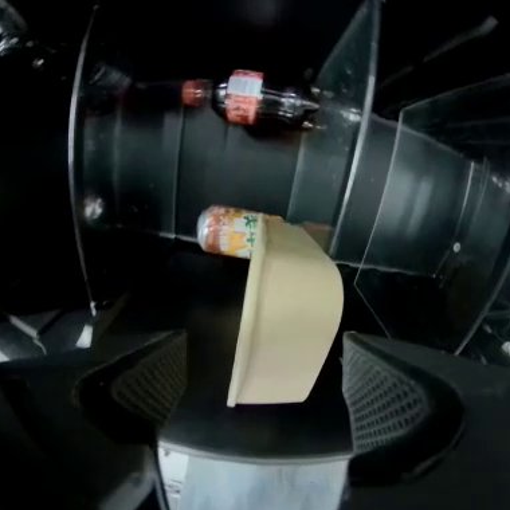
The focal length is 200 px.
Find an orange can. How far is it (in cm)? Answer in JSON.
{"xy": [230, 231], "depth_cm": 25.3}
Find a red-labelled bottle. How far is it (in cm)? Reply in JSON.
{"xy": [250, 97], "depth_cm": 19.9}
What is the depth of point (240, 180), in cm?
34.1
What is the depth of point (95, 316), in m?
0.175
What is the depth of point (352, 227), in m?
0.364
